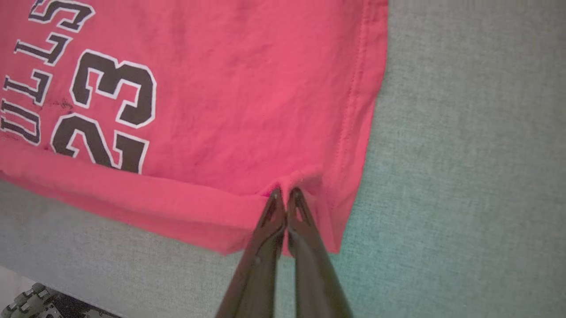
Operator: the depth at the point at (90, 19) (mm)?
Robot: 155mm
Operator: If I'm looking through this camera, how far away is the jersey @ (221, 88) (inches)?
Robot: 5.5in
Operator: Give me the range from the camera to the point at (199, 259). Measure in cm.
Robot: 15.5cm
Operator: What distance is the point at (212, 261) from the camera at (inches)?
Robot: 6.0in
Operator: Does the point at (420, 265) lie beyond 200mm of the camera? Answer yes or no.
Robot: No
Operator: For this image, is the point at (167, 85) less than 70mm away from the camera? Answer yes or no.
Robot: No
